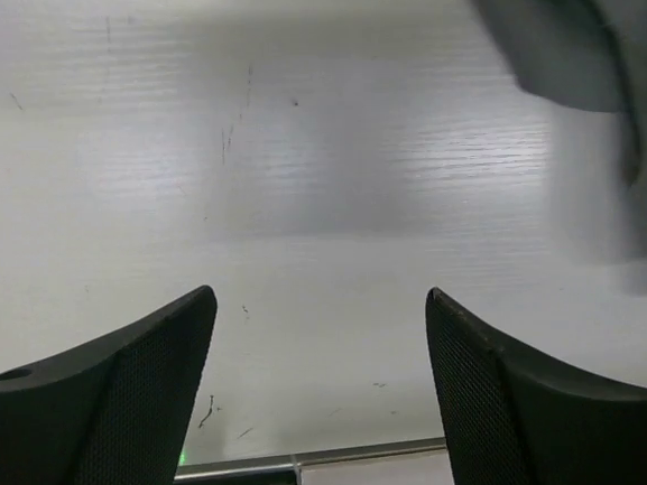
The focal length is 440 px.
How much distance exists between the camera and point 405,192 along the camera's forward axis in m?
0.22

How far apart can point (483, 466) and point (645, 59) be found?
0.17 metres

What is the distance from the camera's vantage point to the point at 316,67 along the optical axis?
18.2 centimetres

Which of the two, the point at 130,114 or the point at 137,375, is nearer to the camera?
the point at 137,375

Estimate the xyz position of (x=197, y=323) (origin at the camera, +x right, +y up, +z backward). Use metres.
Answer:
(-0.037, -0.024, -0.132)

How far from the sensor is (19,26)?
0.16m

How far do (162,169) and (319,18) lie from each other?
95mm

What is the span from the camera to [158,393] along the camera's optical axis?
10.4 cm

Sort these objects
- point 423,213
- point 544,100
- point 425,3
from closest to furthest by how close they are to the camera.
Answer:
point 425,3, point 544,100, point 423,213

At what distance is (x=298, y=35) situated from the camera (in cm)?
17.3

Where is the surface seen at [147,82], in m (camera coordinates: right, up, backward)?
(-0.071, 0.065, -0.178)

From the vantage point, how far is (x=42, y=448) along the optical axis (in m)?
0.06

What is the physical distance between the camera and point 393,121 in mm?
199

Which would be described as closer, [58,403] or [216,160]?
[58,403]

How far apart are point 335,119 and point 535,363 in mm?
142

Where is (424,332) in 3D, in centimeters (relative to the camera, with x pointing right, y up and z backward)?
(6.6, -5.9, -28.7)

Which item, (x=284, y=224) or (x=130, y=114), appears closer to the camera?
(x=130, y=114)

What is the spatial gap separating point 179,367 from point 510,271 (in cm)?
21.0

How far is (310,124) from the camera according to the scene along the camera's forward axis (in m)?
0.20

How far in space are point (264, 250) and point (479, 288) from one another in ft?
0.44

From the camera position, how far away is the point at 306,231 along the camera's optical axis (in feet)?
0.76

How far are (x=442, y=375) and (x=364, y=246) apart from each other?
0.12m

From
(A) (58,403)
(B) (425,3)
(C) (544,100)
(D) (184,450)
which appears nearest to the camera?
(A) (58,403)
